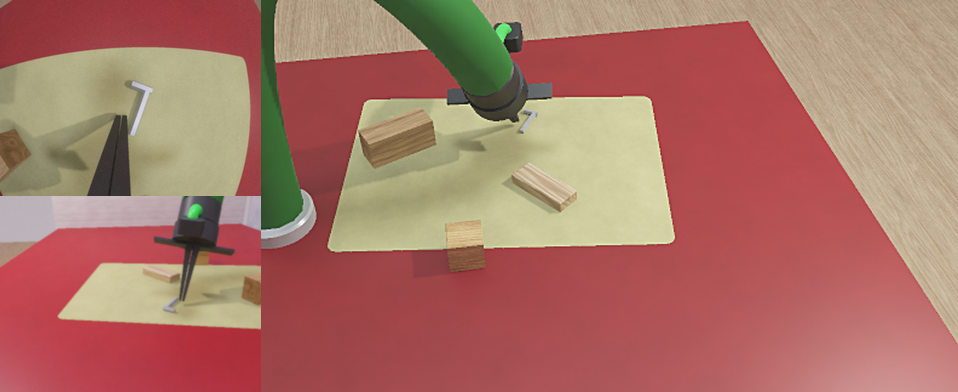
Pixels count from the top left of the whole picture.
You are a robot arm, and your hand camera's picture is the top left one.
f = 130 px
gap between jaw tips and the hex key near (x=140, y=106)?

That's about 0.7 inches.

